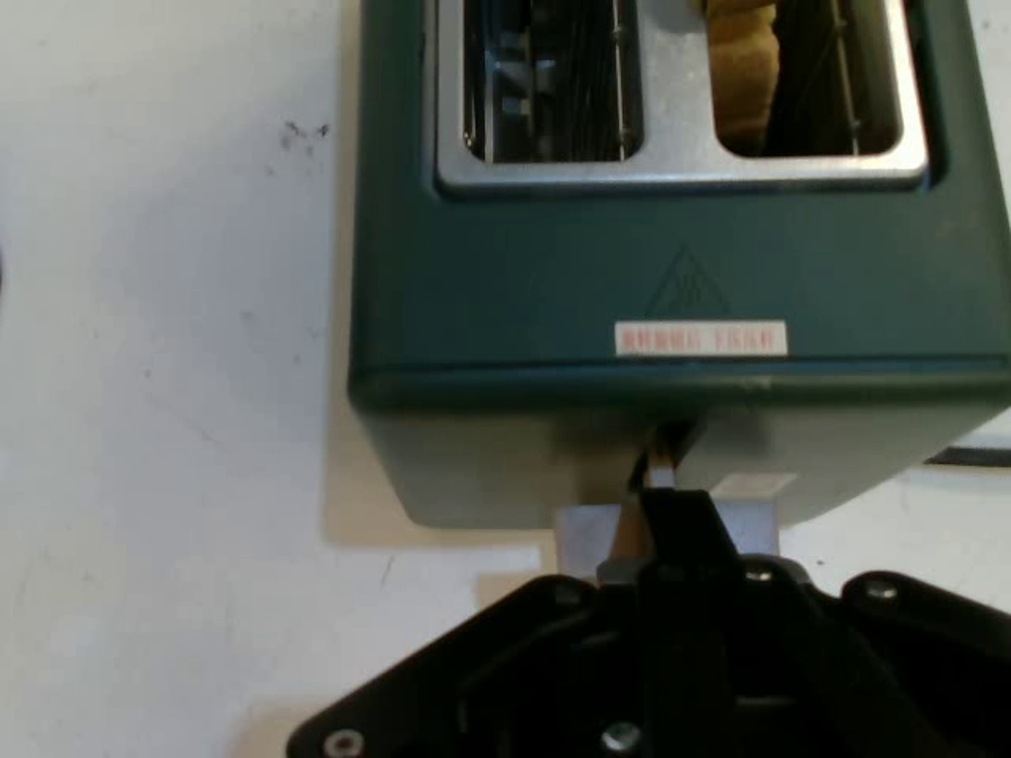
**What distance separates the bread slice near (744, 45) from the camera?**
around 0.191 meters

